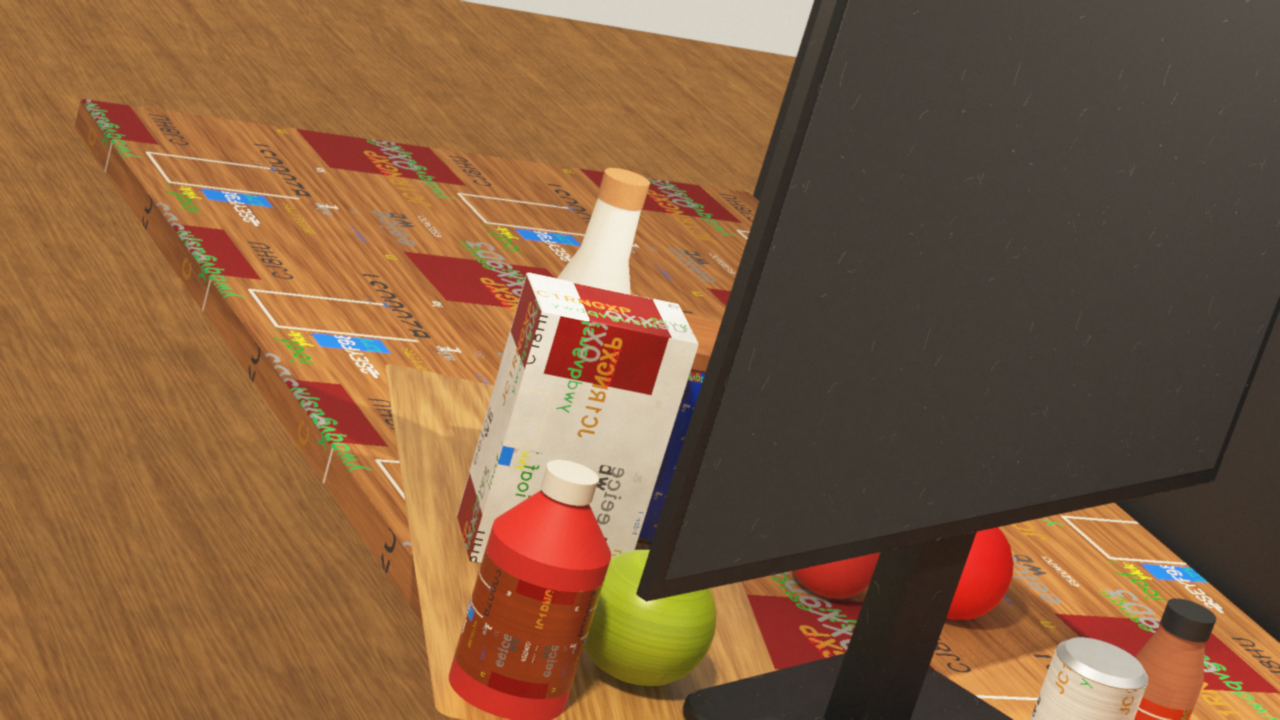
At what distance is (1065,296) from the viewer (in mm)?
1640

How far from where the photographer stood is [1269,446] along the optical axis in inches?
83.54

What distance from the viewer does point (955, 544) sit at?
169.4 centimetres

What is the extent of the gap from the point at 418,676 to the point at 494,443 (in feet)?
5.442

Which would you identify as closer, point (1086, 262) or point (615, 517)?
point (1086, 262)

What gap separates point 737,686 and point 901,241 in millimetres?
358

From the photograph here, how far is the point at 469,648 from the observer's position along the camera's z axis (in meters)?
1.629

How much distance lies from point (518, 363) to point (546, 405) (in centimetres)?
3.2

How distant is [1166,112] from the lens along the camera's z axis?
163.3 cm

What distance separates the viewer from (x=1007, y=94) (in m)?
1.502

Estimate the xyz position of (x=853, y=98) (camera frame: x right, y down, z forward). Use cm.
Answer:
(10.3, -12.6, 140.1)

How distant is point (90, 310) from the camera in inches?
165.47

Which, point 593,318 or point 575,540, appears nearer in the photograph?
point 575,540

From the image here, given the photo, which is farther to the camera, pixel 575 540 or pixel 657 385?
pixel 657 385

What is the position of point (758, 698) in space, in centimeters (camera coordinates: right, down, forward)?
(7.0, 20.1, 172.0)

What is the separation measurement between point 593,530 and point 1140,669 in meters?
0.311

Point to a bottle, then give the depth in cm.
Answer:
[1175, 661], 169.5 cm

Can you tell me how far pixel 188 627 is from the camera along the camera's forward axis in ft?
11.067
